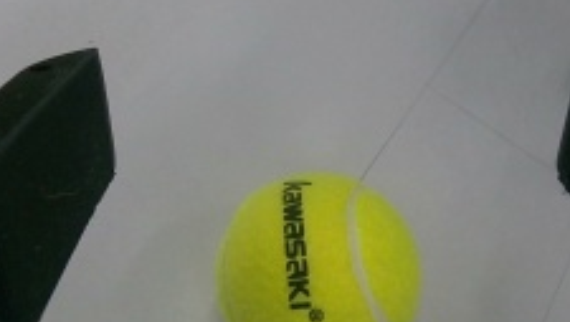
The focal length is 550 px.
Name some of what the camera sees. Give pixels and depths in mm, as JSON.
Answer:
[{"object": "ball", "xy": [317, 280], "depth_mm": 153}]

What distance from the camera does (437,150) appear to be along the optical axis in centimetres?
24.7

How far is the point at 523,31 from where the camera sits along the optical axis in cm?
28.4

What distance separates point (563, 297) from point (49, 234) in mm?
213

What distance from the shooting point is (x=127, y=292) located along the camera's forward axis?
206 millimetres

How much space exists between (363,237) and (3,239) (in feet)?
0.35

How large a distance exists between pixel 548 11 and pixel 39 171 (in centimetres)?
29.2

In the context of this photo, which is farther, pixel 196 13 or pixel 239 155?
pixel 196 13

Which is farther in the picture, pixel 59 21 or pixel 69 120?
pixel 59 21

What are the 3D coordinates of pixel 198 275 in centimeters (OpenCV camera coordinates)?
(-3.2, 4.3, 21.2)

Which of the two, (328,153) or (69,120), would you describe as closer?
(69,120)

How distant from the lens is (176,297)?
0.681 ft

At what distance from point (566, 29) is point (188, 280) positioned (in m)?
0.23

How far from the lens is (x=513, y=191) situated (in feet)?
0.80

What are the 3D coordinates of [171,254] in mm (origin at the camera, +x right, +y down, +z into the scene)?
(-43, 35, 214)

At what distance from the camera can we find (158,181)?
225mm

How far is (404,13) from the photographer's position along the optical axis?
0.913ft

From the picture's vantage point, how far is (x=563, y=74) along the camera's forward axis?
0.28m
